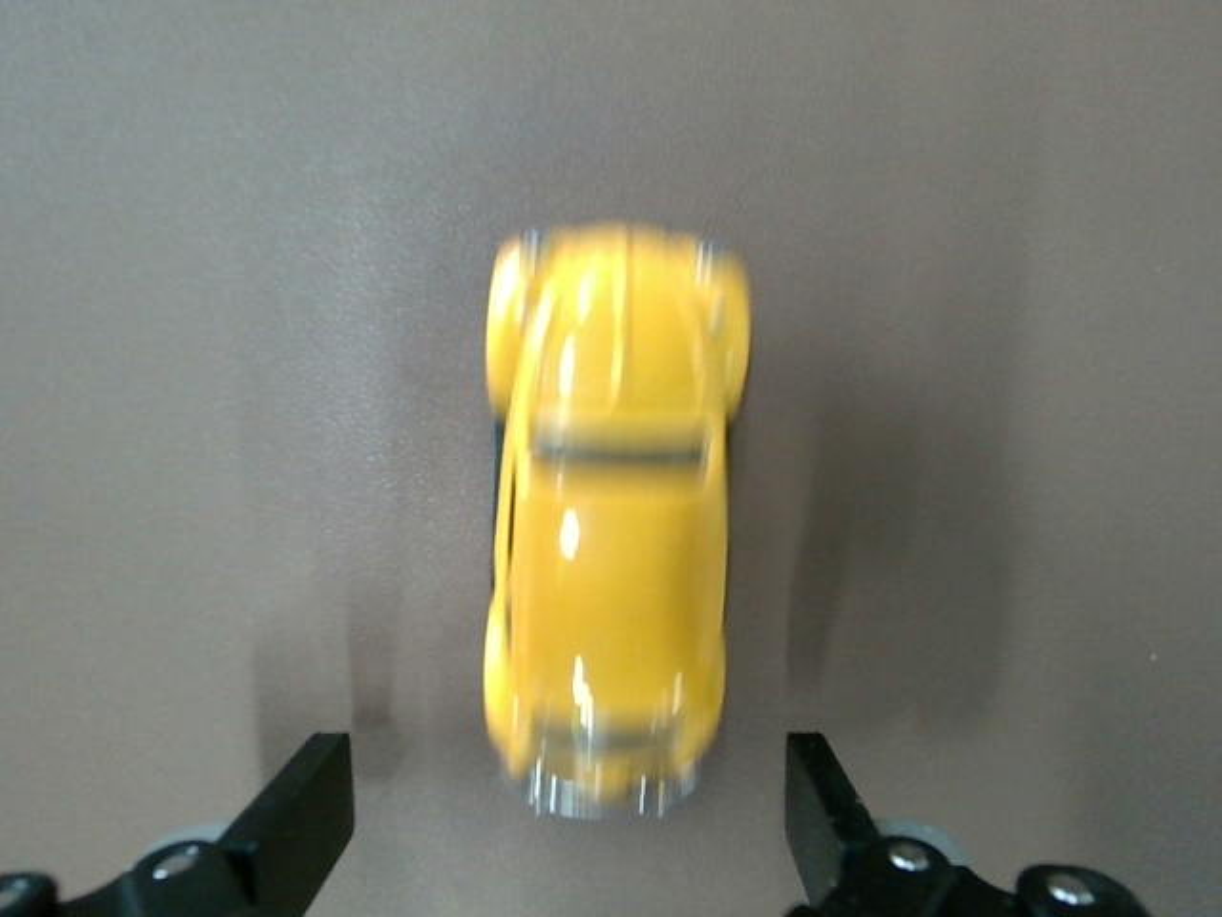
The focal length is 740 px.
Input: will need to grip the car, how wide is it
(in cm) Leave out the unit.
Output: 4.1
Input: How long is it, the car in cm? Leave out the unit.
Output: 11.0
